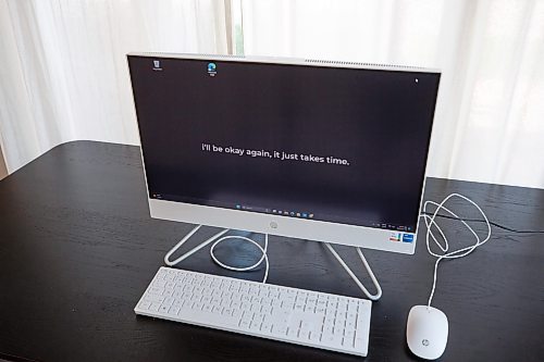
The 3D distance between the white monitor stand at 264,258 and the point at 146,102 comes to 34.0 cm.
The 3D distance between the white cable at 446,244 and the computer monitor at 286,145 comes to 36.8 cm.
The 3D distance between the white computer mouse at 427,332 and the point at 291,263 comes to 28.6 cm.
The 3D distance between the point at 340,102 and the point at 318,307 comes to 32.5 cm.
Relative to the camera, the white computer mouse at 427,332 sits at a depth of 113.3 cm.
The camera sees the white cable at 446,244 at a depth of 135.9 cm.
